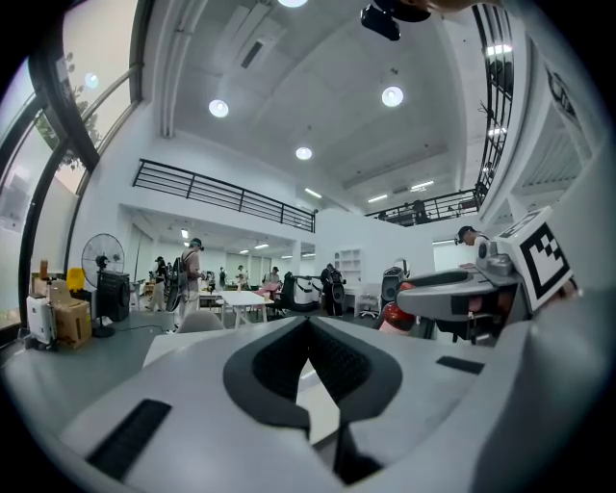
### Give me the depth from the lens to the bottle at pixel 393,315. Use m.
Its depth is about 0.148 m.

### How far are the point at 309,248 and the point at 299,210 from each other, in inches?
I get 62.0 in.

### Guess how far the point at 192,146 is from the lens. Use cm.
The camera is 310.6 cm from the point at 192,146.

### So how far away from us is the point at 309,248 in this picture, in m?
Around 5.840 m.

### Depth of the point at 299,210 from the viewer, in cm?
Somewhere near 540.9 cm.

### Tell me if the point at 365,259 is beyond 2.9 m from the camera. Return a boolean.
True

